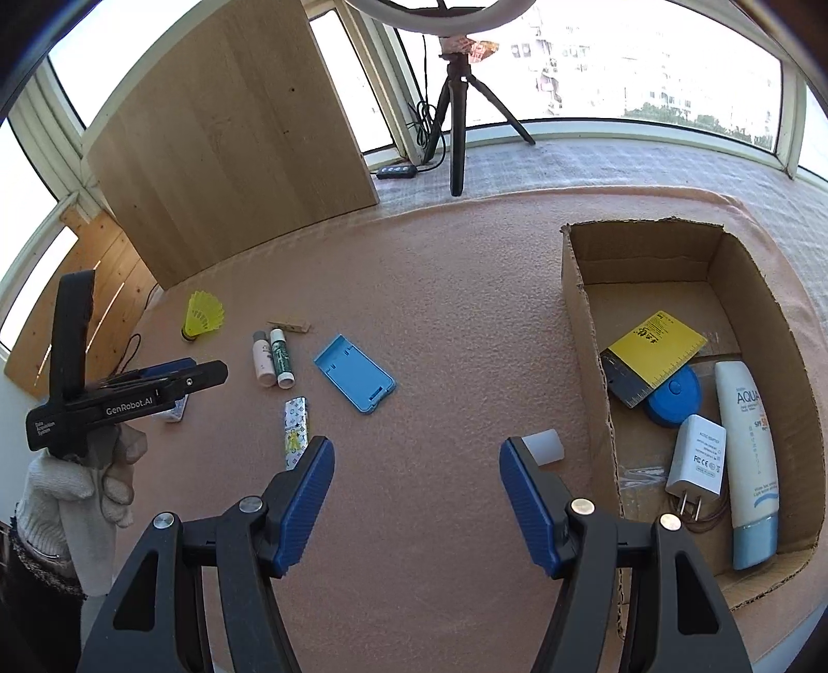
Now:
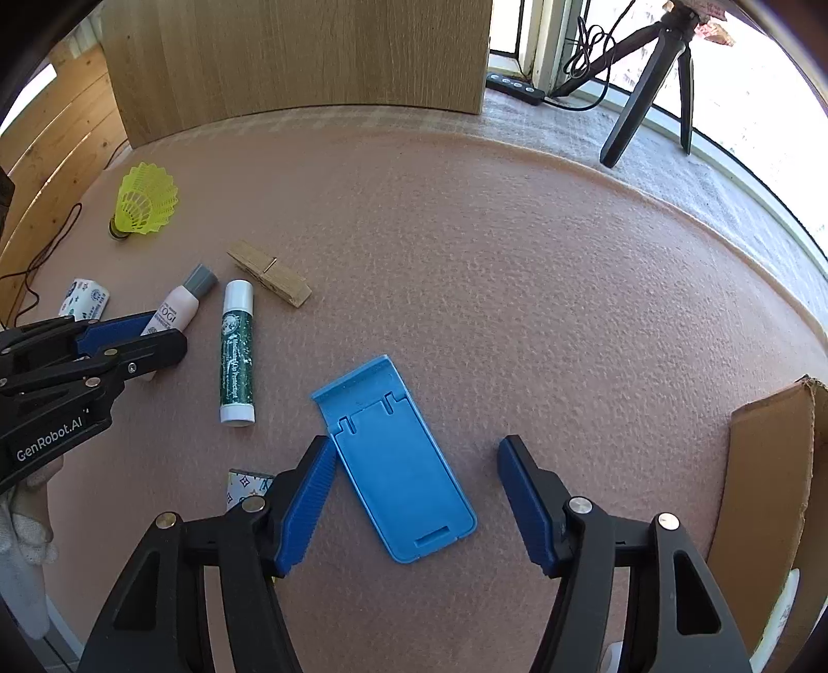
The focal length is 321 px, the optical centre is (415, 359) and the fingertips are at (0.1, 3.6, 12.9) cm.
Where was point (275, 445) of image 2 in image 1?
[305, 388]
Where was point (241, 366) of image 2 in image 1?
[284, 359]
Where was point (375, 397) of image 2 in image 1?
[341, 352]
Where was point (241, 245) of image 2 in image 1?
[272, 316]
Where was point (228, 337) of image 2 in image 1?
[276, 351]
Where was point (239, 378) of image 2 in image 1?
[284, 363]
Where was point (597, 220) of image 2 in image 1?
[444, 233]
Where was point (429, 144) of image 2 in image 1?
[353, 235]
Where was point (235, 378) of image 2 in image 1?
[282, 364]
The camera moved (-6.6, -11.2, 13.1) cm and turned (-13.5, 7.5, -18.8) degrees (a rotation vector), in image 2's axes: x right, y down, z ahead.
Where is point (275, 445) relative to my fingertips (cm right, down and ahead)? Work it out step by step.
Match in image 1: (305, 388)
Lens distortion: small
Without the rotation = (305, 388) rotated by (13.5, -7.5, 18.8) degrees = (262, 265)
Disparity in y = 265 - 445 = -180 px
Pixels from centre = 265 - 359 = -94 px
Depth = (focal length × move down - pixels from centre × move ahead) / disparity = (321 × (-11.2) - (-94) × 13.1) / (-180) = (-3595.2 - (-1231.4)) / (-180) = -2363.8 / (-180) = 13.1 cm
Right of the camera ≈ -6.4 cm
Down from the camera ≈ 3.9 cm
From the fingertips = (right, down, depth) - fingertips = (-6.4, 3.9, 13.1) - (0.1, 3.6, 12.9) = (-6.5, 0.3, 0.2) cm
If I closed now, would that point be between the fingertips? no
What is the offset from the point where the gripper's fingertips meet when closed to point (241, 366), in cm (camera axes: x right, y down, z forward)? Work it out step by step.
Match in image 1: (284, 359)
Lens distortion: large, but it mostly cancels out here
Without the rotation = (284, 359) rotated by (13.5, -7.5, 18.8) degrees = (246, 225)
Disparity in y = 225 - 366 = -141 px
Pixels from centre = 225 - 359 = -134 px
Depth = (focal length × move down - pixels from centre × move ahead) / disparity = (321 × (-11.2) - (-134) × 13.1) / (-141) = (-3595.2 - (-1755.4)) / (-141) = -1839.8 / (-141) = 13.0 cm
Right of the camera ≈ -7.9 cm
Down from the camera ≈ 0.3 cm
From the fingertips = (right, down, depth) - fingertips = (-7.9, 0.3, 13.0) - (0.1, 3.6, 12.9) = (-8.0, -3.3, 0.1) cm
If I closed now, would that point be between the fingertips? no
